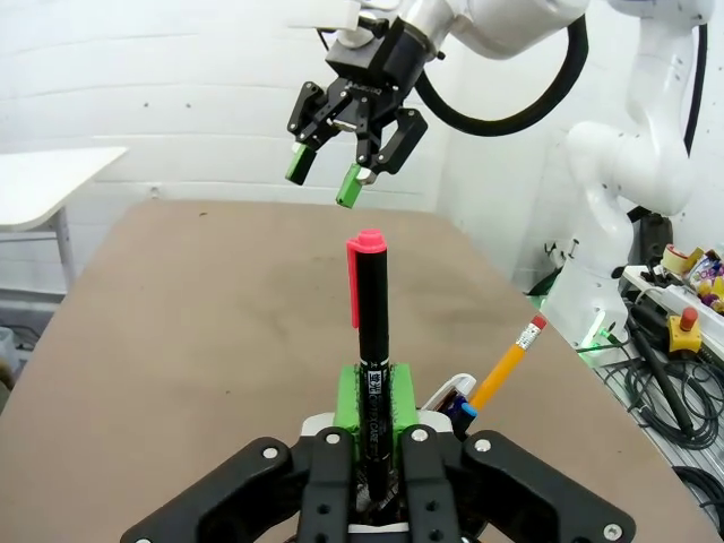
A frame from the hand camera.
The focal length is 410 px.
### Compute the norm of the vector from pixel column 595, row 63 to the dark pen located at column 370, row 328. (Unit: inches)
Roughly 82.4 inches

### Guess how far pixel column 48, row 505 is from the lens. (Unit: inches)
Roughly 7.1 inches

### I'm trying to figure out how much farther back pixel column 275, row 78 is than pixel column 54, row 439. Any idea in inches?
Roughly 43.7 inches

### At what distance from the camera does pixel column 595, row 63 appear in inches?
Roughly 61.2 inches

